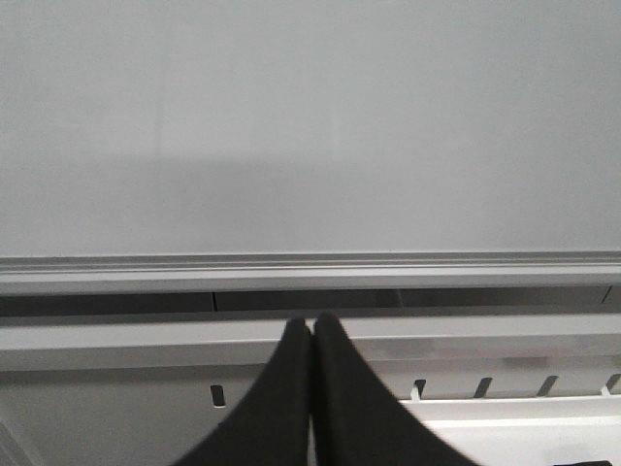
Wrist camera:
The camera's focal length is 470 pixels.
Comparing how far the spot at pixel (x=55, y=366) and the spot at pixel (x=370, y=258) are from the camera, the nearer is the spot at pixel (x=370, y=258).
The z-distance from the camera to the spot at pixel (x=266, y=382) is 8 centimetres.
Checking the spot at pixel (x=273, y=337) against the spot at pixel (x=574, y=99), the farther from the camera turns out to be the spot at pixel (x=273, y=337).
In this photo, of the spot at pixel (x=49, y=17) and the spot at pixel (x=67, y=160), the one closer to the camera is the spot at pixel (x=49, y=17).
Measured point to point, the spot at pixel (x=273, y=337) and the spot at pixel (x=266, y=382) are 17 centimetres apart.
